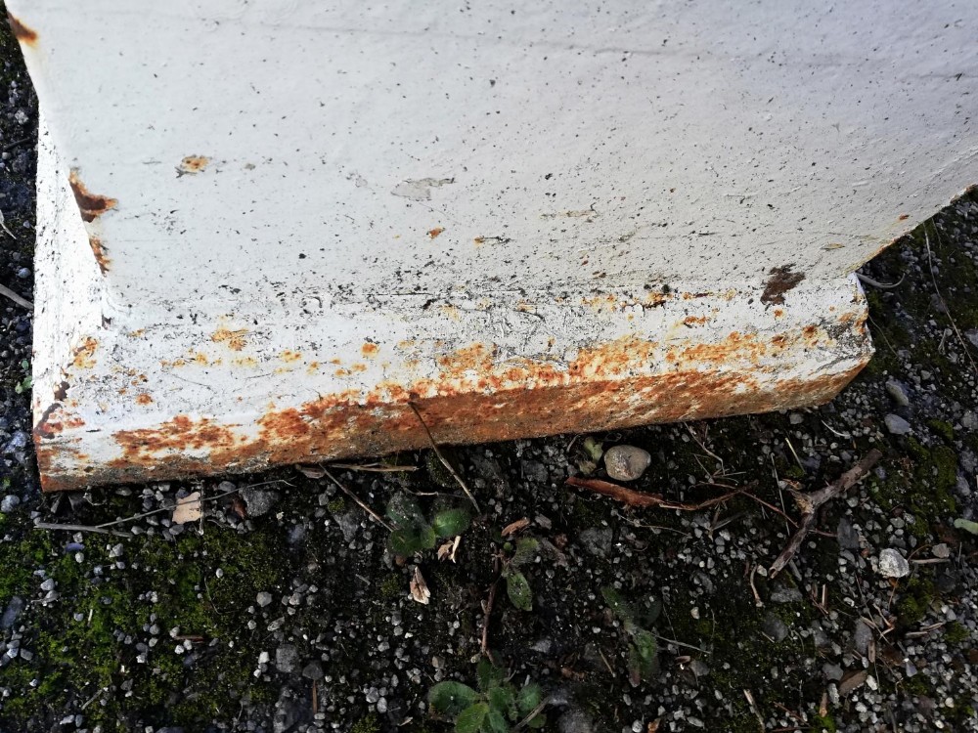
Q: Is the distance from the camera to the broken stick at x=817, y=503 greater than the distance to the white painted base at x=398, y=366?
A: yes
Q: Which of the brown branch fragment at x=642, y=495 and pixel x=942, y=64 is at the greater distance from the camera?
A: the brown branch fragment at x=642, y=495
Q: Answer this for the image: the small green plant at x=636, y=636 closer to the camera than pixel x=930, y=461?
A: yes
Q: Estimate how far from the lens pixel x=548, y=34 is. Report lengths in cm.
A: 26.8 cm
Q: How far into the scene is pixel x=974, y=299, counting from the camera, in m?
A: 0.472 m
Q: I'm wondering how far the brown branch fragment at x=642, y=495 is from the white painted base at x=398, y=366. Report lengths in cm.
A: 10.9 cm
